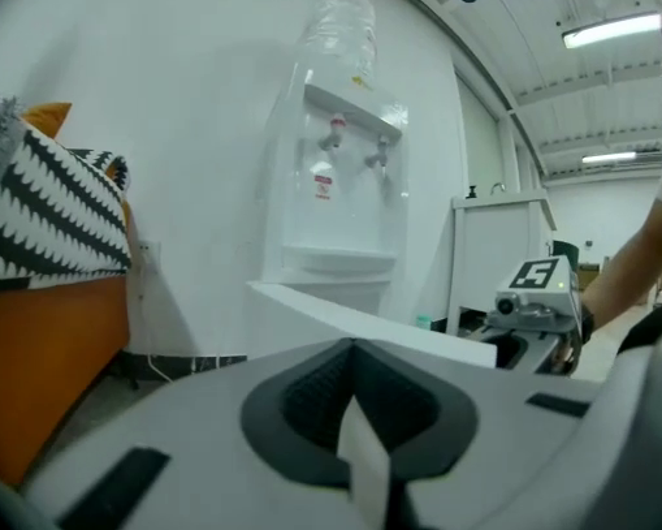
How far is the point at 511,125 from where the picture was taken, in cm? Around 178.2 cm.
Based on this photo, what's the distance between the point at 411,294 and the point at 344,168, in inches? My estimate is 28.2 in.
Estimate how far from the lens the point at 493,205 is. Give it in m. Looks like 0.765 m.
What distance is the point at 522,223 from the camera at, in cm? I'd say 66.0 cm.
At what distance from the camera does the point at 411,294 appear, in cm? The point at 411,294 sits about 87.7 cm away.
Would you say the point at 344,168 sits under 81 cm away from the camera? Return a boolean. True
